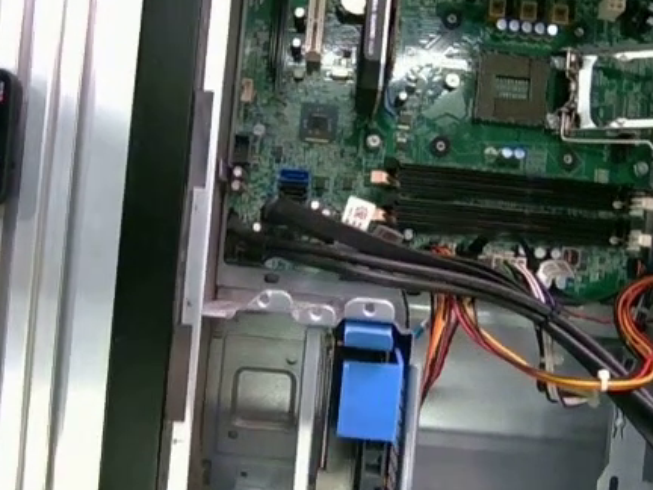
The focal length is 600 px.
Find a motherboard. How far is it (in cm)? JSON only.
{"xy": [451, 82], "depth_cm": 34.4}
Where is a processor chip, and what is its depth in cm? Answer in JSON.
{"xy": [511, 82], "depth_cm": 34.6}
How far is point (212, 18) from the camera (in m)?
0.194
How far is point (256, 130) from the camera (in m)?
0.343
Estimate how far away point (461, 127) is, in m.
0.346
